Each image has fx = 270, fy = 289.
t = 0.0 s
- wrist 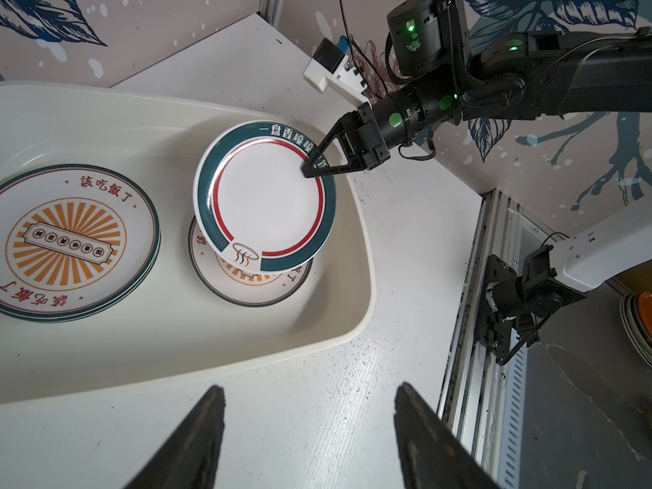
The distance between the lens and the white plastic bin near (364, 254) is 388 mm.
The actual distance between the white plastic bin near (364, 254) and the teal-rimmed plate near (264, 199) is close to 153 mm.
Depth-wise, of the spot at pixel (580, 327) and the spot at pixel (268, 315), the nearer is the spot at pixel (268, 315).
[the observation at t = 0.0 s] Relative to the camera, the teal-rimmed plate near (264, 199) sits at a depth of 349 mm.
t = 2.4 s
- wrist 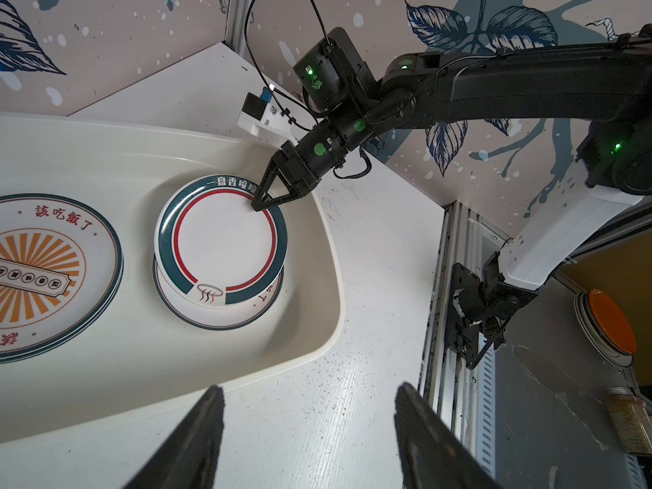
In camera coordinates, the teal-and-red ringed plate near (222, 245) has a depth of 404 mm.
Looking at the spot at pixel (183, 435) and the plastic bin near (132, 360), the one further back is the plastic bin near (132, 360).
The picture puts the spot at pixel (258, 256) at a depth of 421 mm.
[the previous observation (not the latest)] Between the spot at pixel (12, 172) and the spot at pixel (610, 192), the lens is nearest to the spot at pixel (12, 172).
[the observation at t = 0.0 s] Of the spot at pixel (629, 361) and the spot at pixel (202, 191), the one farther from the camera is the spot at pixel (629, 361).
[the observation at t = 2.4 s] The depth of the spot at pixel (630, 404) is 624 mm.
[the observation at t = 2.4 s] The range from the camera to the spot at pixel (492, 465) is 467 mm.
